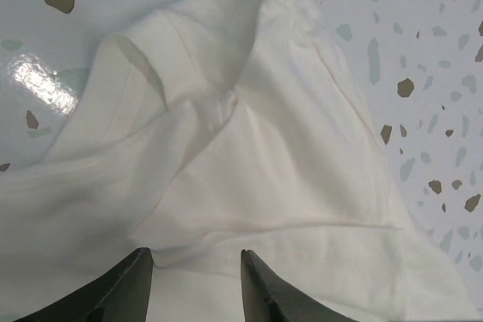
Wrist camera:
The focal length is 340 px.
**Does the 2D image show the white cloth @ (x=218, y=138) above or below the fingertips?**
Above

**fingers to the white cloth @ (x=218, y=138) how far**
Roughly 0.069 m

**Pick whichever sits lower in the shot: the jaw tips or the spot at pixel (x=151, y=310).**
The spot at pixel (x=151, y=310)

